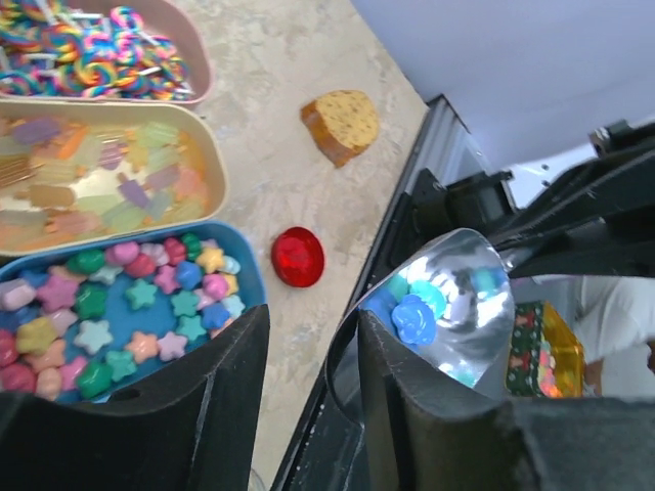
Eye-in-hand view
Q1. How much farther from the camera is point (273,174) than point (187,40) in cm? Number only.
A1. 7.3

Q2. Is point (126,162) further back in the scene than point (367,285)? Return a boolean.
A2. False

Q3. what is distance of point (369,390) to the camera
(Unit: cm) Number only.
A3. 9.6

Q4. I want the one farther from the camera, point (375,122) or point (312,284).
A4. point (375,122)

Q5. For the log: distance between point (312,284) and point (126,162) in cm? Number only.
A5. 21.0

